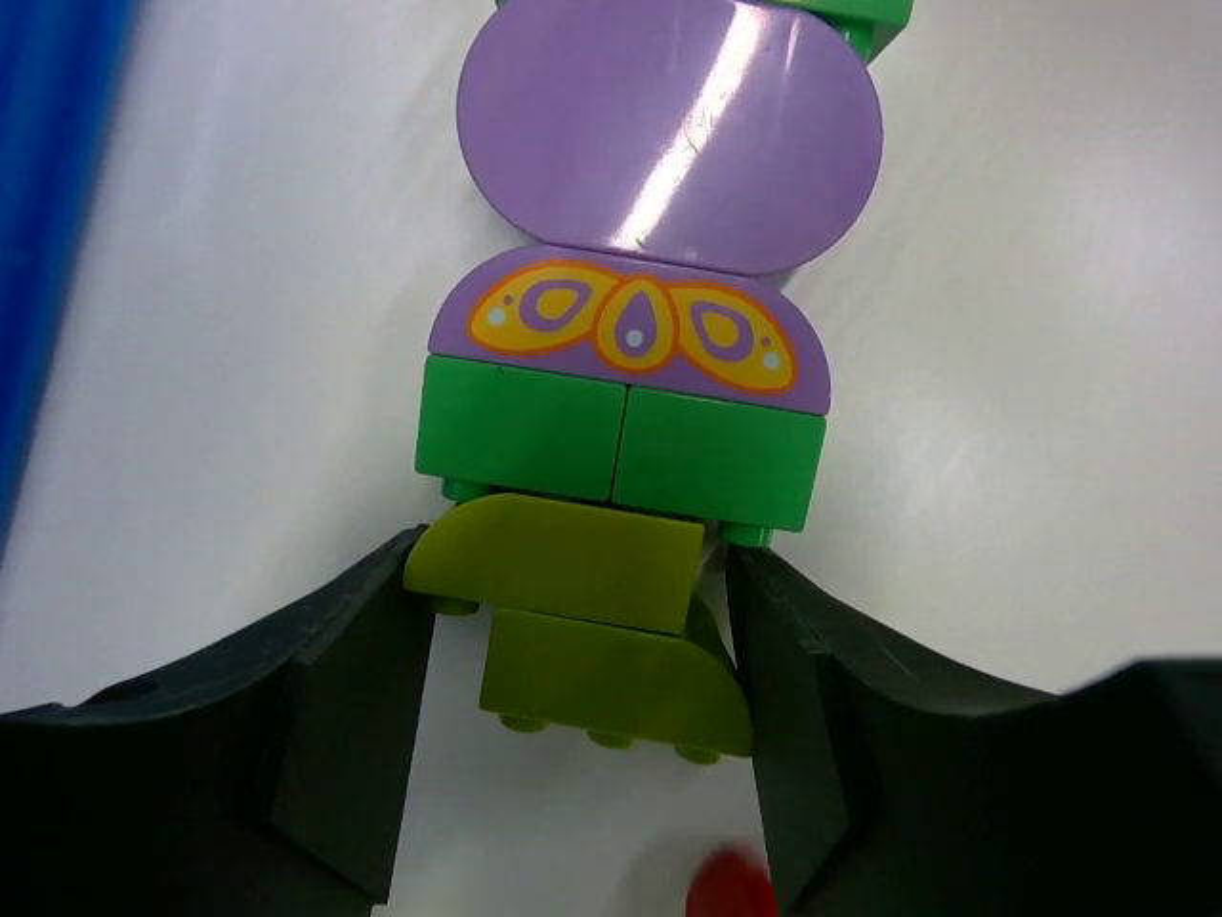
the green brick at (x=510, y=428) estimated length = 3.1 cm
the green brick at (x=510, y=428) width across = 1.9 cm
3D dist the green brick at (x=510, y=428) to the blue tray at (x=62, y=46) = 10.2 cm
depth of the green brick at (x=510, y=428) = 11.7 cm
